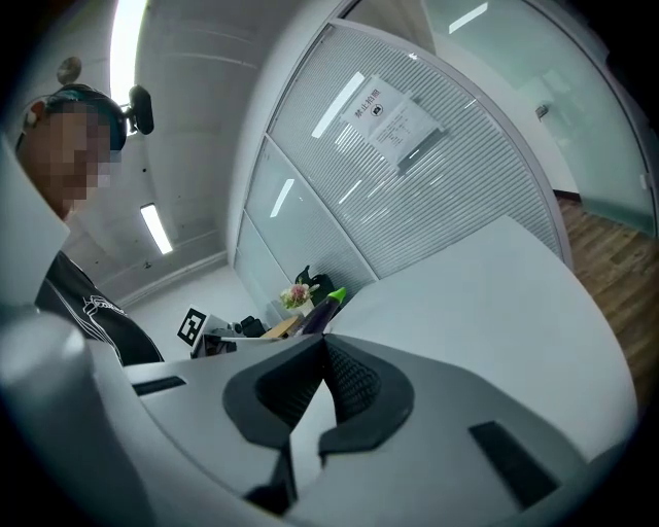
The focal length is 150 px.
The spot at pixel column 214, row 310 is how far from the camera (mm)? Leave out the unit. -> 3167
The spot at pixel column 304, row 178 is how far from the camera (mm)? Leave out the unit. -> 1199
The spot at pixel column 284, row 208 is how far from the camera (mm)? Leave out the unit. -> 1515
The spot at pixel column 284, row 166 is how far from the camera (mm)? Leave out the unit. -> 1291
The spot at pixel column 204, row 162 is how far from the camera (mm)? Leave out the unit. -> 2052
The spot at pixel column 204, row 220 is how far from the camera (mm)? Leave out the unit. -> 3110
